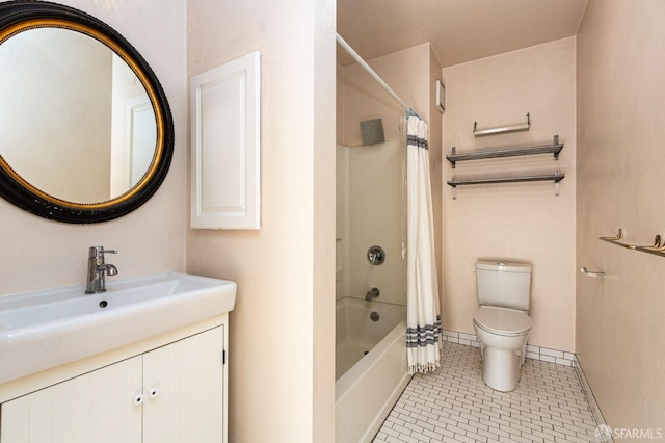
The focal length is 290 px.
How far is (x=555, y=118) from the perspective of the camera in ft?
7.81

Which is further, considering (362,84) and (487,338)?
(362,84)

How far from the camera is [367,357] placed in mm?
1718

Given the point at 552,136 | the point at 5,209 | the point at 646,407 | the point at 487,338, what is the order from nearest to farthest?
the point at 5,209 < the point at 646,407 < the point at 487,338 < the point at 552,136

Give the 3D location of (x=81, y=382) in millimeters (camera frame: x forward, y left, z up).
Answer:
(767, 657, -421)

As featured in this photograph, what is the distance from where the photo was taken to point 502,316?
7.05 feet

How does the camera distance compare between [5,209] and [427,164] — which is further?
[427,164]

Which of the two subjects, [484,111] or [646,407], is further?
[484,111]

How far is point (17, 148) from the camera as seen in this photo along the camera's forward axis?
0.95 m

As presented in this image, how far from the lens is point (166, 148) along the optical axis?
133 centimetres

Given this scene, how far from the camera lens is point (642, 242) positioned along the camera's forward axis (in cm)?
114

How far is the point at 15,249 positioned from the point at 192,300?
0.58 metres

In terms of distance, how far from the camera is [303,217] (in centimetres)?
104

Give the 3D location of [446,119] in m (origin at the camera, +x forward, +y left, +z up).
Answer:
(2.77, -1.08, 0.97)

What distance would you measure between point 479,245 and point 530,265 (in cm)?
41

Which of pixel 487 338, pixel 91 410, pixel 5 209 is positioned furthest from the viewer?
pixel 487 338

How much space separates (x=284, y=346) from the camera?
1.09 metres

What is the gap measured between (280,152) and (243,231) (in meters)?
0.37

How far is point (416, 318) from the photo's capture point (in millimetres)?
2020

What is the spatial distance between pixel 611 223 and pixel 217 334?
1.96 meters

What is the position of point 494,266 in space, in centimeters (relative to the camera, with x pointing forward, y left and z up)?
(240, -132, -37)

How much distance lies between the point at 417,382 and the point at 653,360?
1.37 metres

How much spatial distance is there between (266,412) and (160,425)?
0.37 m
